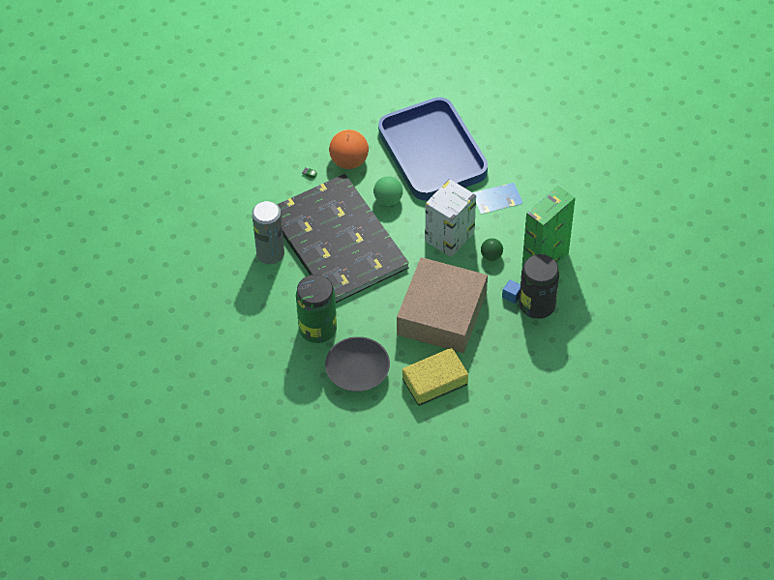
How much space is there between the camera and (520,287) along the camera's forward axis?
3452 mm

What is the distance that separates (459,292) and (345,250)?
248mm

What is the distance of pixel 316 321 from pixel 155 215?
0.45 meters

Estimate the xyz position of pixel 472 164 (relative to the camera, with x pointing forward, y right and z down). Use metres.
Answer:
(3.651, 0.167, -0.245)

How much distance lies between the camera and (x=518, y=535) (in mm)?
3191

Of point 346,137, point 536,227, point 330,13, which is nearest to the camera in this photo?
point 536,227

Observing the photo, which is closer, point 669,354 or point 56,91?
point 669,354

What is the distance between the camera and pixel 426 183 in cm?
362.7

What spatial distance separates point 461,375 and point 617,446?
302mm

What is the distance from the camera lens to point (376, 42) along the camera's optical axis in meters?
3.84

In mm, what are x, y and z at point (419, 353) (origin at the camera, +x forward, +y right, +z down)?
(3405, 59, 116)

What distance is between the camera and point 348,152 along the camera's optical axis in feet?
11.80

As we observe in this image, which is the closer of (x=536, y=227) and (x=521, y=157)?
(x=536, y=227)

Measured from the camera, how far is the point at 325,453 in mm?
3286

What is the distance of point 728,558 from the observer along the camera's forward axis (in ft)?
10.37

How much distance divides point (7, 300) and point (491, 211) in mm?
932

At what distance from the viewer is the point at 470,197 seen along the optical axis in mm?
3459
